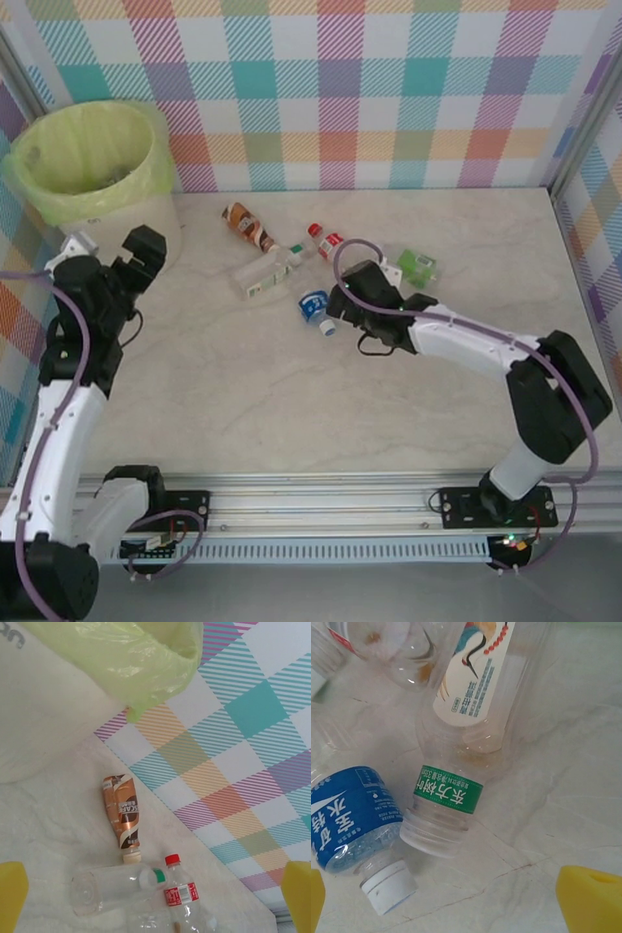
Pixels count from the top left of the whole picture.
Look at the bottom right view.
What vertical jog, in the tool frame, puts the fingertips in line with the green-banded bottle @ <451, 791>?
Up 0.3 cm.
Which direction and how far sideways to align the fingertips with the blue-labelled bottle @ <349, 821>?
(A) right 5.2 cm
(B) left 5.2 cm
(B)
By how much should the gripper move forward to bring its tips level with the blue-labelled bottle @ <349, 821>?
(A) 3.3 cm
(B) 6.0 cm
(B)
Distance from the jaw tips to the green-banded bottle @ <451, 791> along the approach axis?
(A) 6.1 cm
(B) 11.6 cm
(A)
